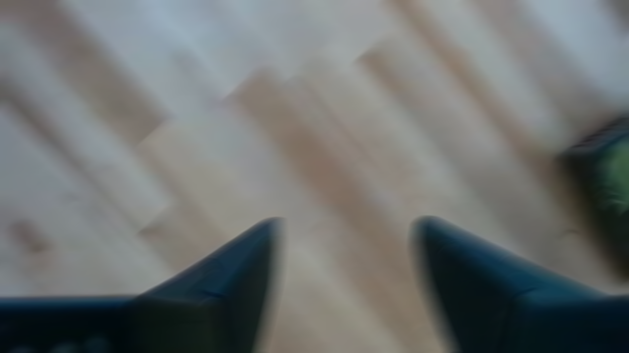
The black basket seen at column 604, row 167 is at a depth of 8.8 in.
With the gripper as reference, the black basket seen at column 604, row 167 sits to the right.
